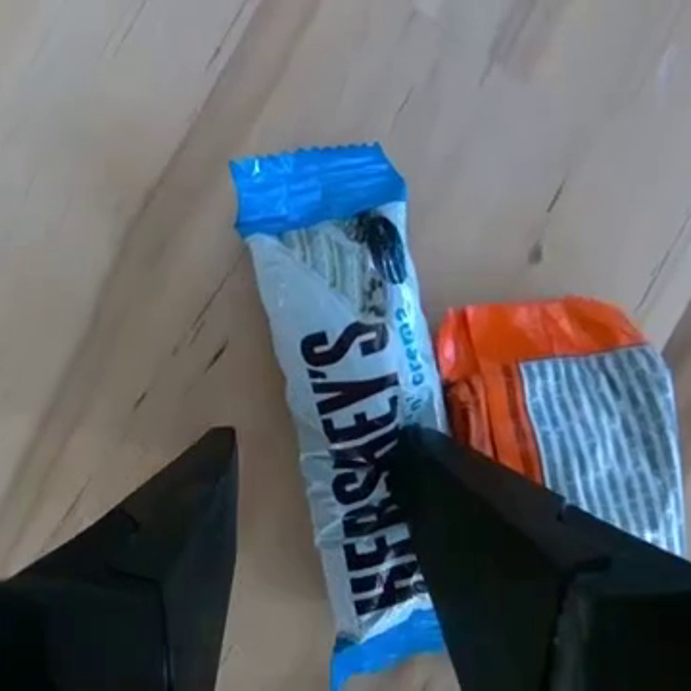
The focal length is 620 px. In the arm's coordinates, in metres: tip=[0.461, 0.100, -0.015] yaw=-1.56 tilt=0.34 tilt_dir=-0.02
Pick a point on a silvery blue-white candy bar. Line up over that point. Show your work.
Silvery blue-white candy bar: at (348, 413)
Spot straight below the gripper: (332, 451)
Offset right in the picture ≈ 0.001 m
Offset up in the picture ≈ 0.009 m
Picture right, in the arm's axes = (cos(yaw), sin(yaw)) = (cos(-1.56), sin(-1.56)) = (0.011, -1.000)
Picture up, in the arm's axes = (-sin(yaw), cos(yaw)) = (1.000, 0.011)
Move = offset right × picture right + offset up × picture up = 0.001 × (0.011, -1.000) + 0.009 × (1.000, 0.011) = (0.009, -0.001) m
New position = tip + move = (0.461, 0.100) + (0.009, -0.001) = (0.470, 0.099) m
Length of the move = √(0.009² + (-0.001)²) = 0.009 m
Lined up before the move (within 0.02 m)? 0.009 < 0.02, so yes
